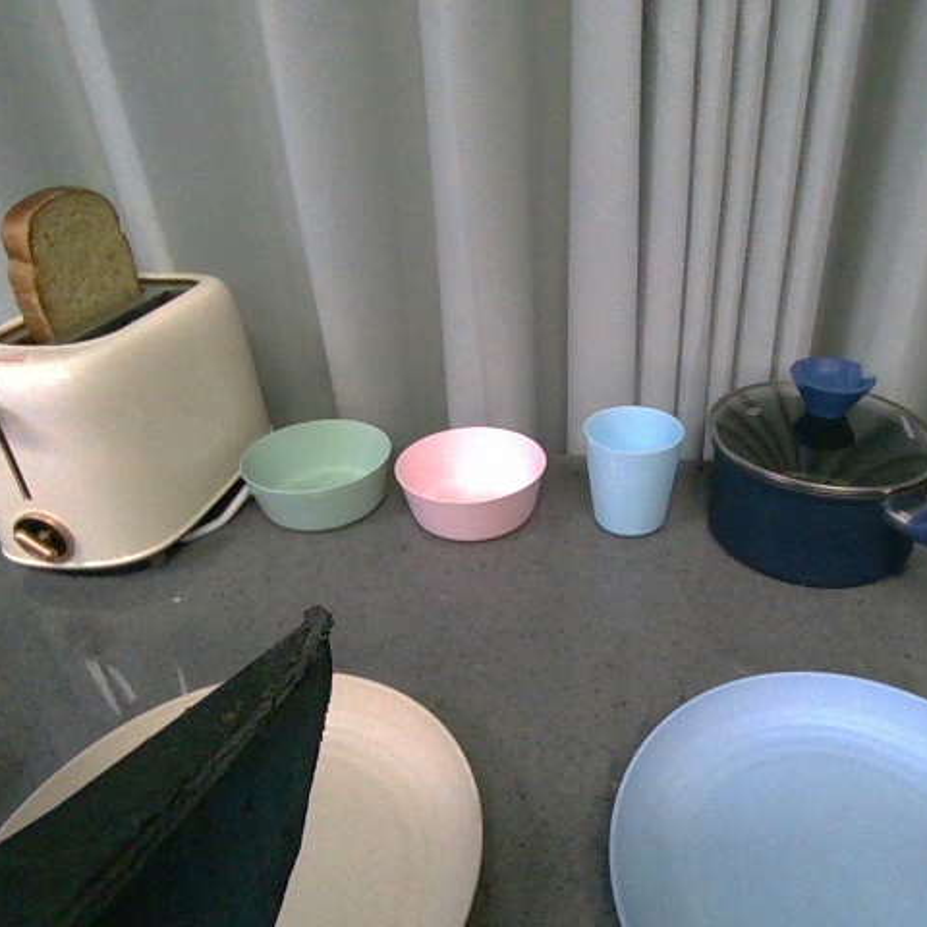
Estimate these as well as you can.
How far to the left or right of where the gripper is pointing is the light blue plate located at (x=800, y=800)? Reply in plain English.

In the left-right direction, the light blue plate located at (x=800, y=800) is displaced from the claw by 10.3 centimeters right.

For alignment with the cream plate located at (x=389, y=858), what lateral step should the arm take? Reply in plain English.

Centering the tool tip on the cream plate located at (x=389, y=858) calls for a sideways translation of 9.6 centimeters left.

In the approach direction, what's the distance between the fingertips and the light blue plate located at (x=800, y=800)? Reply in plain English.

Projected onto the approach axis, the distance from the fingertips to the light blue plate located at (x=800, y=800) comes to 17.6 centimeters.

